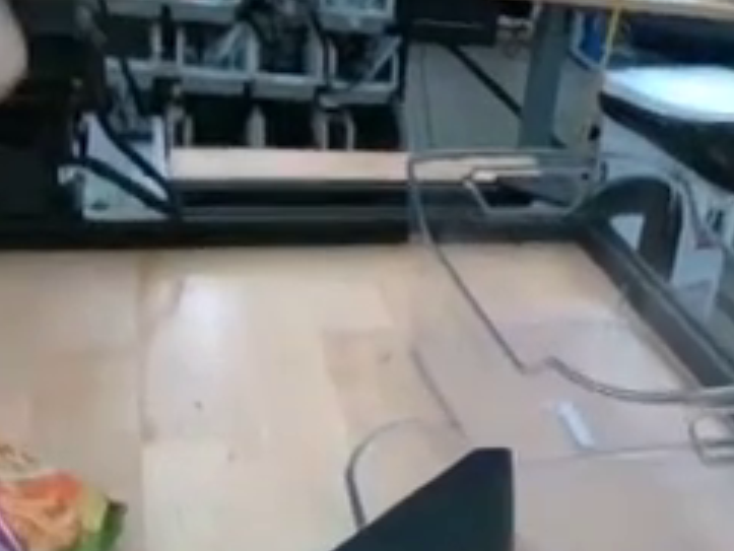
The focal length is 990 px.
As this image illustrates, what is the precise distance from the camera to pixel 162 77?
7.413 feet

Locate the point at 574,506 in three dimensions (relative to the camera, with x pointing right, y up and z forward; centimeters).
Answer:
(9.5, -10.6, 43.9)

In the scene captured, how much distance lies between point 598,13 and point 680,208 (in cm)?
190.5

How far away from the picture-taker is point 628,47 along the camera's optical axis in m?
2.543

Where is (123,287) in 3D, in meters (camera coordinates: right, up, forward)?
(-0.136, -0.008, 0.610)

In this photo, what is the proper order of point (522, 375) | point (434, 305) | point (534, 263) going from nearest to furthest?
point (522, 375), point (434, 305), point (534, 263)

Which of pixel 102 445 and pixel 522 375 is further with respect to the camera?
pixel 522 375

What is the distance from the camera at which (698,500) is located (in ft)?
1.460

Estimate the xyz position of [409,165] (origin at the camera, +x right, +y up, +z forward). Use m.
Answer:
(0.037, 0.085, 0.781)

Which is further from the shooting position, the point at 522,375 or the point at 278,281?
the point at 278,281

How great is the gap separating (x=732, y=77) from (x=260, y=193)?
1.937 m

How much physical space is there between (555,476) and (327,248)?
26.9 cm

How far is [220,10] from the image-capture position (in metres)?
2.218

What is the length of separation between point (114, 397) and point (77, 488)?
10.9 centimetres

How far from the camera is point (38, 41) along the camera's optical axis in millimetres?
604

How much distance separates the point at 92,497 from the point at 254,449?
0.288 feet

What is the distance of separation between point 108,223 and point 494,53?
3.806 m

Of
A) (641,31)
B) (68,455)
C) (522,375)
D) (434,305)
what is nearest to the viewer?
(68,455)

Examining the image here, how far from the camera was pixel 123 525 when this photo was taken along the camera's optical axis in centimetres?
42.2

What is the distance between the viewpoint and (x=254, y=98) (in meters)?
2.275

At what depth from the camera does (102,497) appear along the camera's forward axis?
1.332 ft

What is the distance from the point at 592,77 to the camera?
97.90 inches

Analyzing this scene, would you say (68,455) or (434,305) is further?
(434,305)
